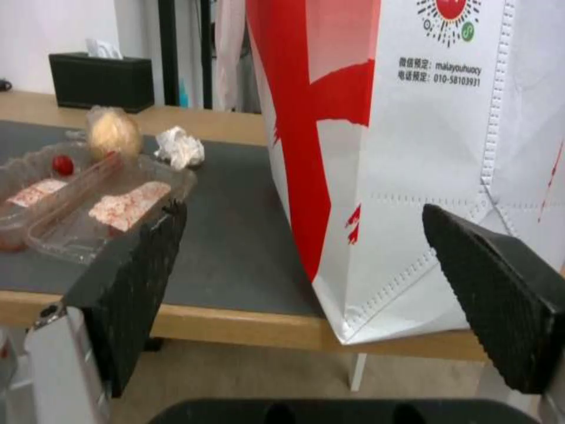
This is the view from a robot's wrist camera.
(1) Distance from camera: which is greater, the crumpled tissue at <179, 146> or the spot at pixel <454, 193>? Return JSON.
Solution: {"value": "crumpled tissue at <179, 146>"}
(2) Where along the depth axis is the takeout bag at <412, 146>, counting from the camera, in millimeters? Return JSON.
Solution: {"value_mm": 195}
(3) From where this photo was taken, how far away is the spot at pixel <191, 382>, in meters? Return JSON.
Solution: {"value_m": 1.123}
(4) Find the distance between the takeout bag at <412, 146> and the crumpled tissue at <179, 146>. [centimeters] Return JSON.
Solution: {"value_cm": 38.2}
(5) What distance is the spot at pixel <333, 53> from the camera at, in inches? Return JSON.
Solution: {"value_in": 7.3}
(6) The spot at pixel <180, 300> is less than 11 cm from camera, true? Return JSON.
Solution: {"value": false}
